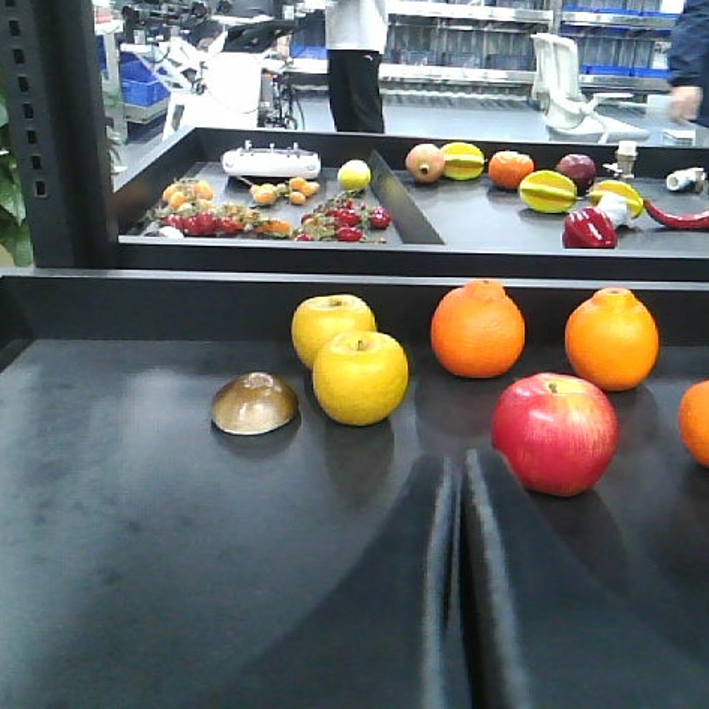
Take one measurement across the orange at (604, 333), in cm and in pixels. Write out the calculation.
True size ~ 9.6 cm
Edge pixels: (578, 307), (647, 376)
Apparent size = sqrt((647 - 578)**2 + (376 - 307)**2) = 98 px
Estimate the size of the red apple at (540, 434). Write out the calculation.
True size ~ 9.5 cm
Edge pixels: (492, 434), (618, 434)
Apparent size = 618 - 492 = 126 px
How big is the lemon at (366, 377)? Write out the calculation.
True size ~ 8.3 cm
Edge pixels: (312, 377), (408, 377)
Apparent size = 408 - 312 = 96 px
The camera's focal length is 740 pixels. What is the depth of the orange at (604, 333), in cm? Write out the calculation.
Depth = focal length * true size / apparent size = 740 * 9.6 / 98 = 72.5 cm
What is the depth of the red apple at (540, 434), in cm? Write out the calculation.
Depth = focal length * true size / apparent size = 740 * 9.5 / 126 = 55.8 cm
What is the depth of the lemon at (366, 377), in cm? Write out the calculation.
Depth = focal length * true size / apparent size = 740 * 8.3 / 96 = 64.0 cm
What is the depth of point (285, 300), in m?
0.787
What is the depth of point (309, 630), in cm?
7.0
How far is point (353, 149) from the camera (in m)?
1.552
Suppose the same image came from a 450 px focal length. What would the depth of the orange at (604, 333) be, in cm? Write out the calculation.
Depth = focal length * true size / apparent size = 450 * 9.6 / 98 = 44.1 cm
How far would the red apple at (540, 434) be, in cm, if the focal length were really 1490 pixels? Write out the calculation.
Depth = focal length * true size / apparent size = 1490 * 9.5 / 126 = 112.3 cm
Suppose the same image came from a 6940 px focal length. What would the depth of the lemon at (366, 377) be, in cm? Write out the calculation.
Depth = focal length * true size / apparent size = 6940 * 8.3 / 96 = 600.0 cm
